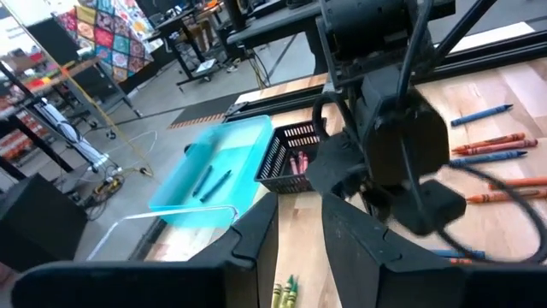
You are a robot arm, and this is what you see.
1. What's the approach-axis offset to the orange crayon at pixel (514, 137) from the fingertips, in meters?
0.278 meters
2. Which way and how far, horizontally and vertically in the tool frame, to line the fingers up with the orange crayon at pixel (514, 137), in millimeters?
326 millimeters to the right, 51 millimeters down
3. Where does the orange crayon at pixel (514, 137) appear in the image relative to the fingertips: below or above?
above
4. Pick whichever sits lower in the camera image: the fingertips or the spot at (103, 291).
the spot at (103, 291)
